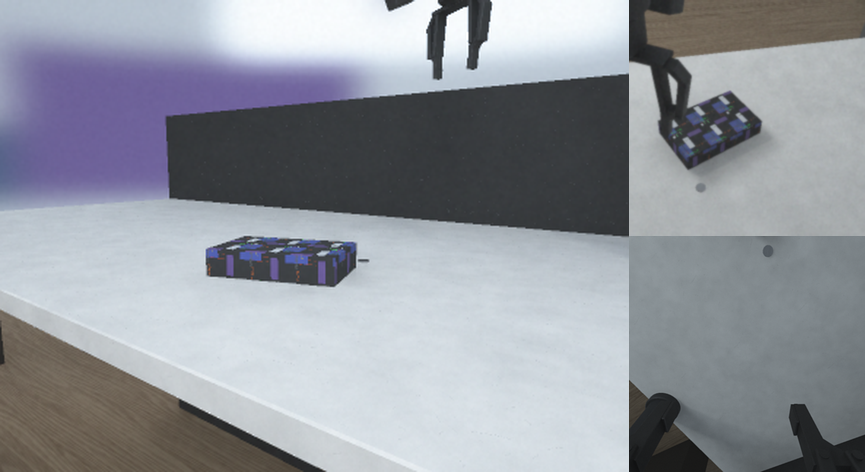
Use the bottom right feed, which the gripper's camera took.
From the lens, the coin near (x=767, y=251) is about 326 mm away.
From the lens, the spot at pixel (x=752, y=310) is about 373 mm away.
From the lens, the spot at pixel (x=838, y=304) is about 363 mm away.
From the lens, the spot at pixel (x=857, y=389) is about 446 mm away.
